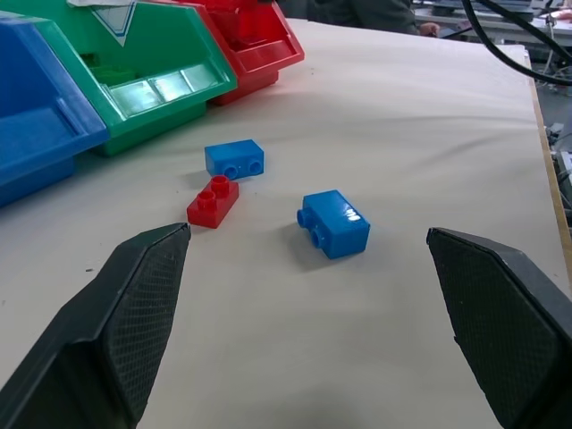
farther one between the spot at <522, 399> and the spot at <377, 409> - the spot at <377, 409>
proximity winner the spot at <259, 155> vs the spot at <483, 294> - the spot at <483, 294>
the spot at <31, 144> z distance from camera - 0.162 meters
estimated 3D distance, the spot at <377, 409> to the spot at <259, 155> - 0.154 meters
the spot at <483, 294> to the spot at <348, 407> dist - 0.056 meters
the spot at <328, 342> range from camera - 0.125 meters
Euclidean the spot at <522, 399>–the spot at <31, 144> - 0.200 meters
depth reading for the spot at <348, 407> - 0.106 meters
